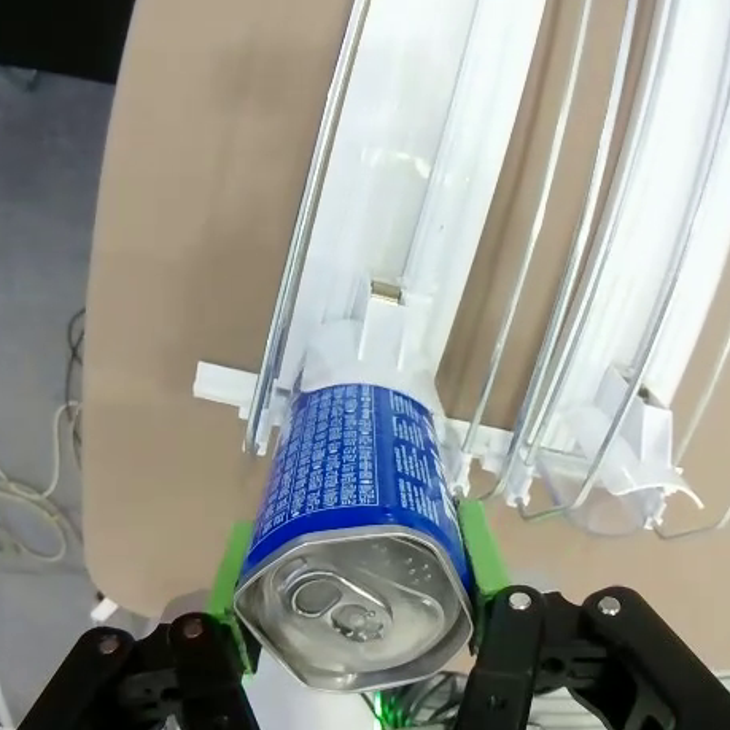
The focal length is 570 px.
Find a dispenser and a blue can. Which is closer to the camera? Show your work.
Dispenser: pixel (587, 256), depth ≈ 22.4 cm
Blue can: pixel (361, 519), depth ≈ 11.2 cm
Compare the depths: 11.2 < 22.4
Closer: blue can
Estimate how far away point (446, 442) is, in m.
0.255
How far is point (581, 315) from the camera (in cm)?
23.1
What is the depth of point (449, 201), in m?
0.216
